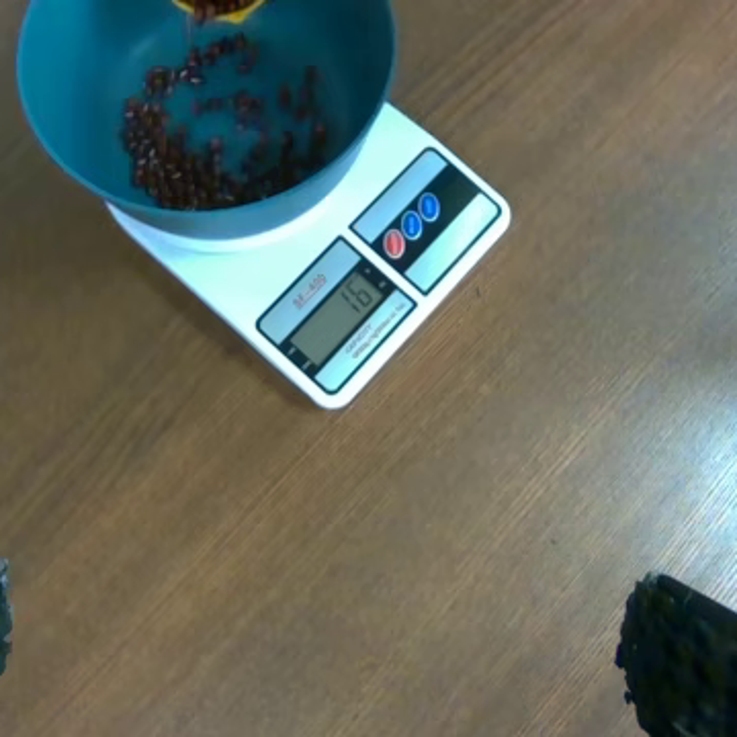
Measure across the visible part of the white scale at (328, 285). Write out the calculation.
Physical size ≈ 15.3 cm
Edge pixels: (220, 314), (402, 115)
Apparent size = √((402 - 220)² + (314 - 115)²) = 270 px
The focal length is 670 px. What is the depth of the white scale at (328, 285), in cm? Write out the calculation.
Depth = focal length · physical size / apparent size = 670 · 15.3 / 270 = 38.0 cm
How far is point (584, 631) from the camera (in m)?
0.324
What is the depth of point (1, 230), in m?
0.385
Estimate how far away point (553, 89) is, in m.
0.402
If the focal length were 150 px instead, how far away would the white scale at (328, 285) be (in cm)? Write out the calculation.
Depth = focal length · physical size / apparent size = 150 · 15.3 / 270 = 8.5 cm
